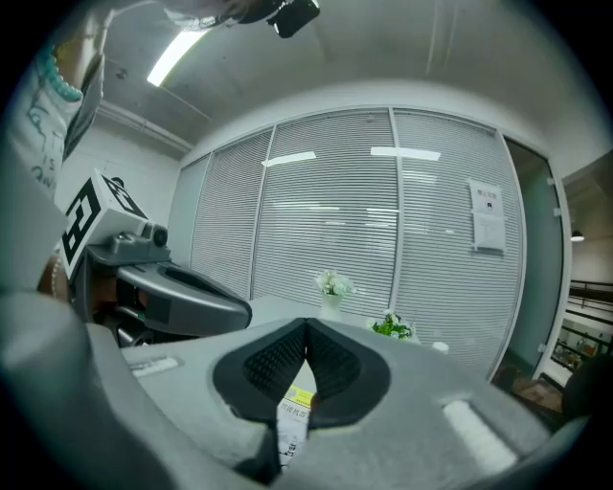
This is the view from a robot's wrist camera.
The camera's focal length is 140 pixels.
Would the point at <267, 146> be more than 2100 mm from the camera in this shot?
No.
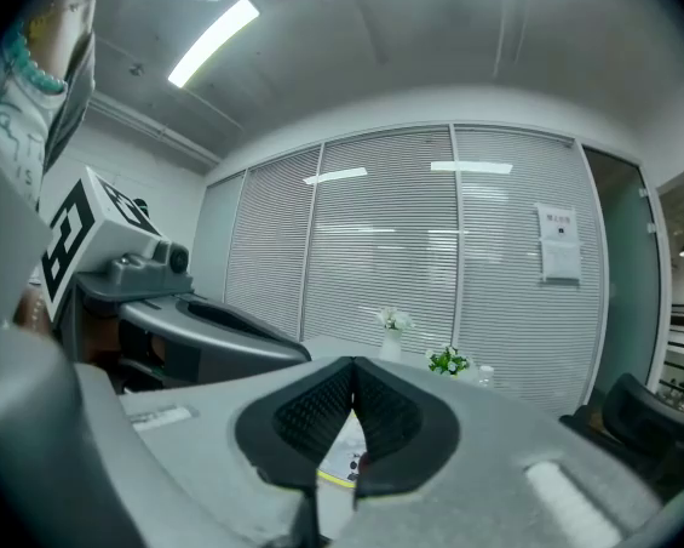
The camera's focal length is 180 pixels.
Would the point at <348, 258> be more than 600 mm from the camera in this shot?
Yes.
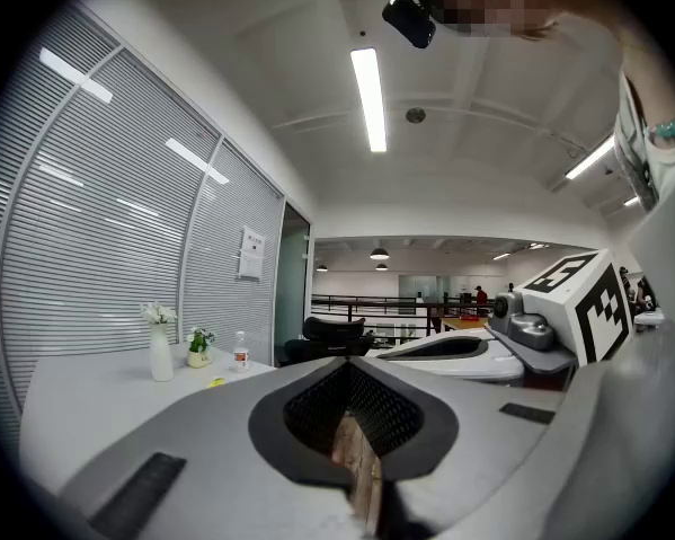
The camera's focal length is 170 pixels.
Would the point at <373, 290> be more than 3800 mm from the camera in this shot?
Yes.
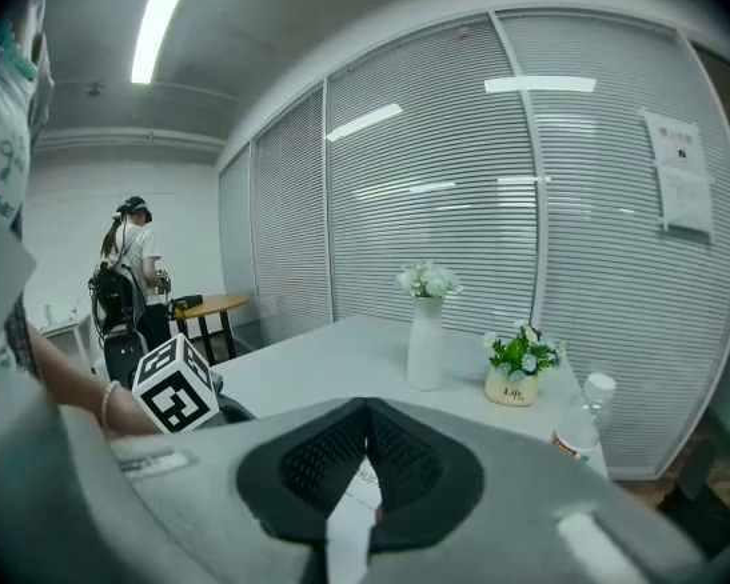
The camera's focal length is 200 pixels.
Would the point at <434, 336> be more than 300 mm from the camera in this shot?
Yes.
